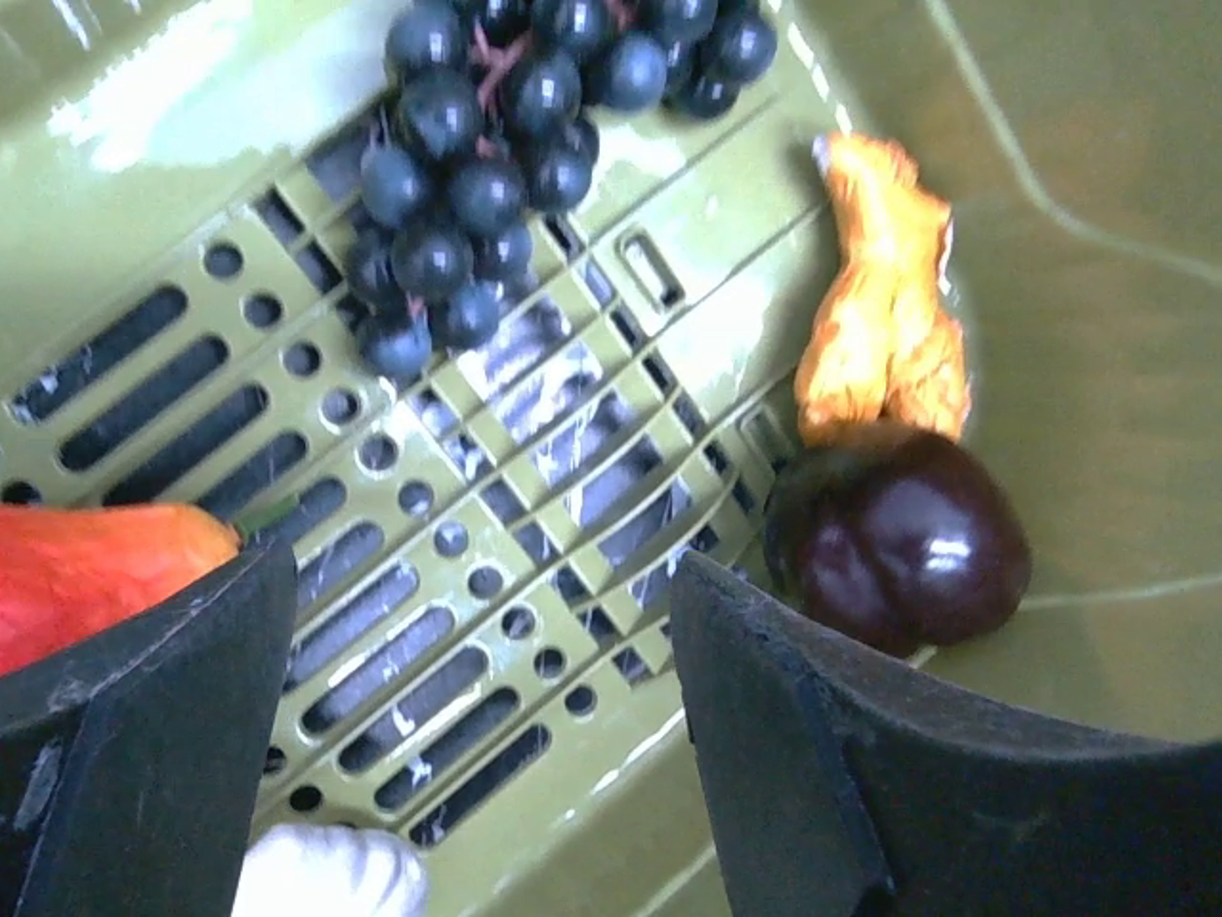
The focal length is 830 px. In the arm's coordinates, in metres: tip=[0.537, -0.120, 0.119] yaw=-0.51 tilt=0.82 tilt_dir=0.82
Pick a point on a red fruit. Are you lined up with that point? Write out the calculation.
Red fruit: pixel (10, 589)
Spot straight below the gripper: (410, 509)
Offset right in the picture ≈ -0.087 m
Offset up in the picture ≈ -0.006 m
Picture right, in the arm's axes = (cos(yaw), sin(yaw)) = (cos(-0.51), sin(-0.51)) = (0.873, -0.488)
Picture up, in the arm's axes = (-sin(yaw), cos(yaw)) = (0.488, 0.873)
Move = offset right × picture right + offset up × picture up = -0.087 × (0.873, -0.488) + (-0.006) × (0.488, 0.873) = (-0.079, 0.037) m
Goal = tip + move = (0.537, -0.120) + (-0.079, 0.037) = (0.458, -0.083) m
Length of the move = √((-0.079)² + 0.037²) = 0.087 m
Lined up (within 0.02 m)? 0.087 ≥ 0.02, so no
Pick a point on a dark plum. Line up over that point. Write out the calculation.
Dark plum: pixel (898, 541)
Spot straight below the gripper: (410, 509)
Offset right in the picture ≈ 0.111 m
Offset up in the picture ≈ -0.004 m
Picture right, in the arm's axes = (cos(yaw), sin(yaw)) = (cos(-0.51), sin(-0.51)) = (0.873, -0.488)
Picture up, in the arm's axes = (-sin(yaw), cos(yaw)) = (0.488, 0.873)
Move = offset right × picture right + offset up × picture up = 0.111 × (0.873, -0.488) + (-0.004) × (0.488, 0.873) = (0.095, -0.058) m
Goal = tip + move = (0.537, -0.120) + (0.095, -0.058) = (0.632, -0.178) m
Length of the move = √(0.095² + (-0.058)²) = 0.111 m
Lined up before the move (within 0.02 m)? 0.111 ≥ 0.02, so no
